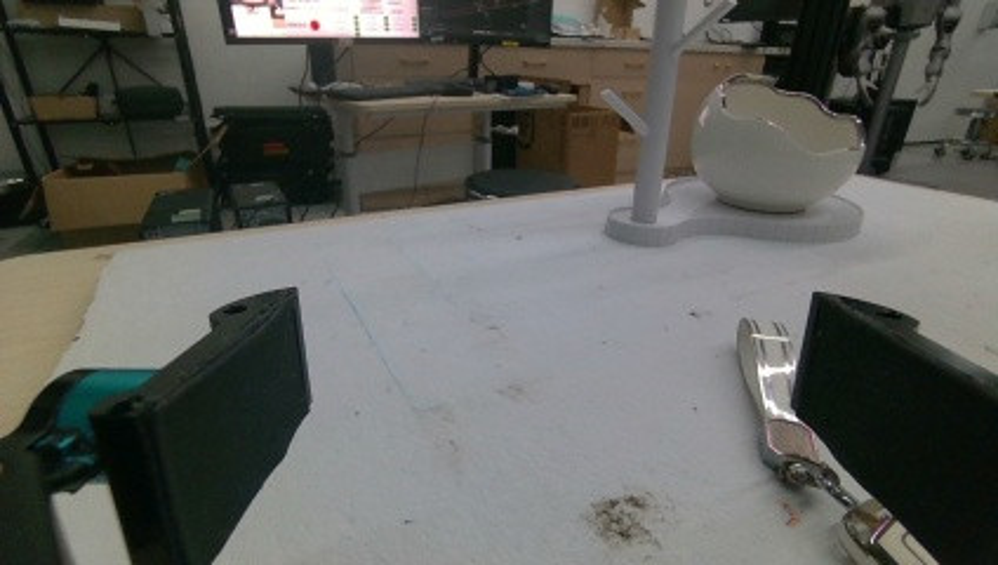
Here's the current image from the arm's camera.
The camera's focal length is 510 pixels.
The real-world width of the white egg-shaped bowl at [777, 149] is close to 12.6cm.
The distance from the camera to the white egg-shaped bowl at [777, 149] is 39.0cm.
